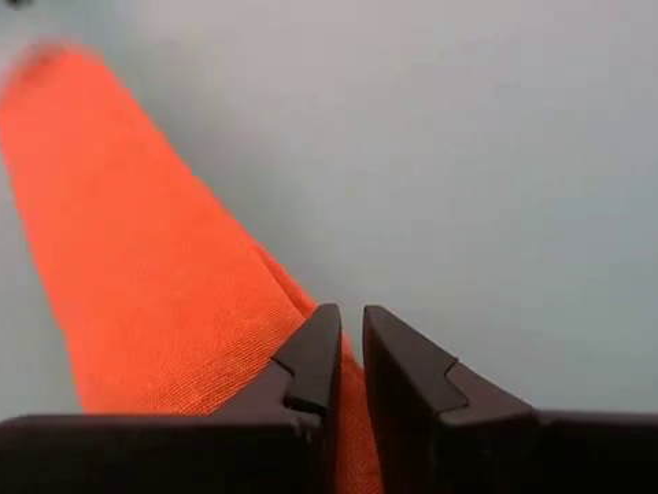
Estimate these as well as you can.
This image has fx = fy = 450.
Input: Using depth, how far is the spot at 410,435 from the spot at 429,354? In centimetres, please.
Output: Looks like 1.4 centimetres.
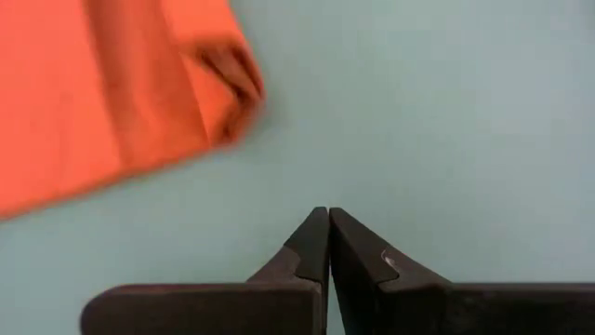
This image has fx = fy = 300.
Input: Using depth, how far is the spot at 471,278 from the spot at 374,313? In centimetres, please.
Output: Looks like 10.9 centimetres.
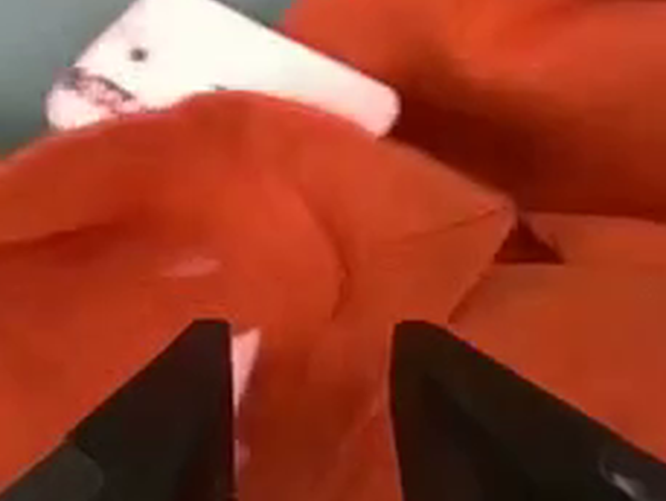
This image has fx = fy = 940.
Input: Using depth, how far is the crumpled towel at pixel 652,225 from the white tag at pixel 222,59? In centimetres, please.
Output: Looks like 7.5 centimetres.
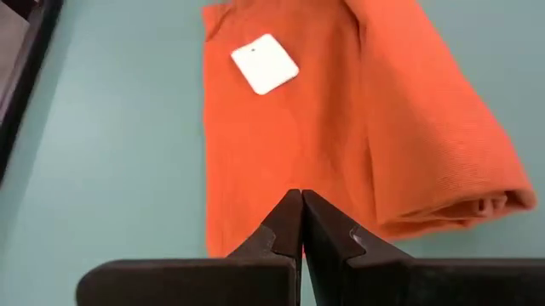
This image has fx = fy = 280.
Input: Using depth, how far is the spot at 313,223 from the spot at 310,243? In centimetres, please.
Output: Looks like 1.0 centimetres.
